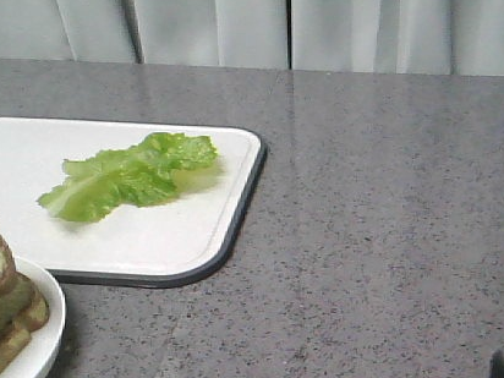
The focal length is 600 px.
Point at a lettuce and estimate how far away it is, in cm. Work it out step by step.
Position in the image: (148, 173)
Edge pixels: (41, 204), (216, 149)
Apparent size = √((216 − 41)² + (204 − 149)²) = 183 px
Real size ≈ 15.0 cm
Depth = focal length × real size ÷ apparent size = 600 × 15.0 ÷ 183 = 49.2 cm
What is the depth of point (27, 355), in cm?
37.0
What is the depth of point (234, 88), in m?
0.722
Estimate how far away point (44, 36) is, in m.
0.777
